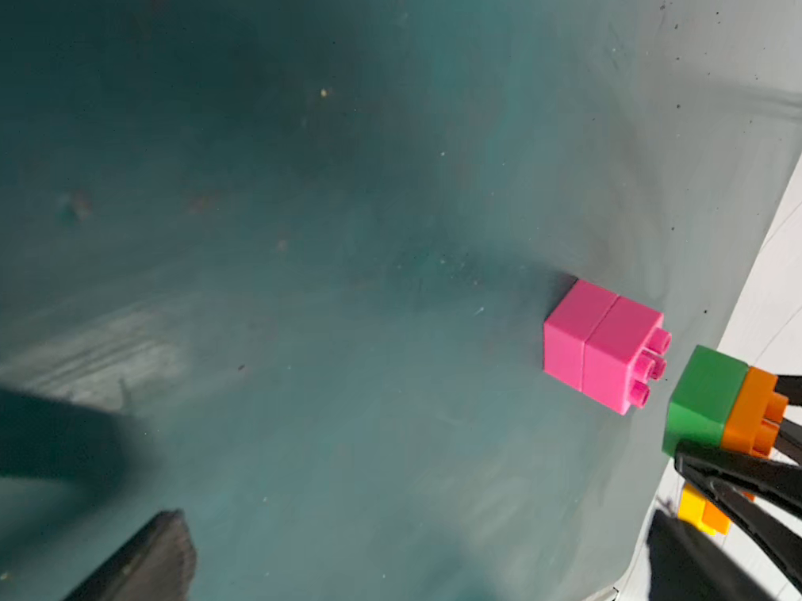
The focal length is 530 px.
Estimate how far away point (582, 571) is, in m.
0.463
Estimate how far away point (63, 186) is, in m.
0.073
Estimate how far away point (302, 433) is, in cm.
12.7
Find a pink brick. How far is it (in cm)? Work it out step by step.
Pixel: (586, 304)
Endpoints: (555, 377), (591, 284)
Apparent span = √((591 − 555)² + (377 − 284)²) = 100 px
True span ≈ 4.0 cm
Distance = focal length × true span / apparent span = 530 × 4.0 / 100 = 21.2 cm
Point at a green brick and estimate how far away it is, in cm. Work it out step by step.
Pixel: (713, 376)
Endpoints: (687, 440), (721, 354)
Apparent span = √((721 − 687)² + (440 − 354)²) = 92 px
True span ≈ 3.4 cm
Distance = focal length × true span / apparent span = 530 × 3.4 / 92 = 19.6 cm
